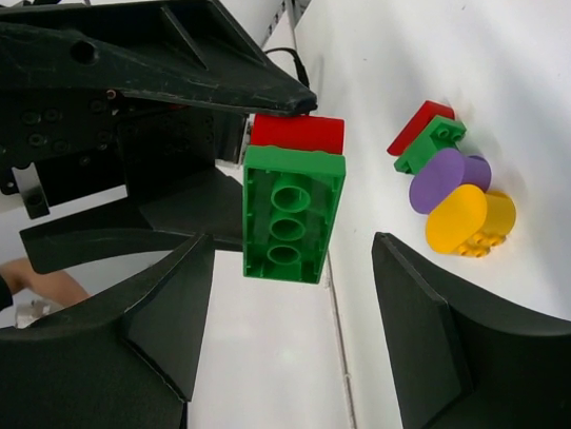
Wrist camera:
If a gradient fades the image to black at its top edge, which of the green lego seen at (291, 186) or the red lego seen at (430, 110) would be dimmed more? The red lego.
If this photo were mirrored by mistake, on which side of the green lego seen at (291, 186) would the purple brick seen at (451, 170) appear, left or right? Left.
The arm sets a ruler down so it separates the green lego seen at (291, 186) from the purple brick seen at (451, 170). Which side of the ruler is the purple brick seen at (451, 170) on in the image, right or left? Right.
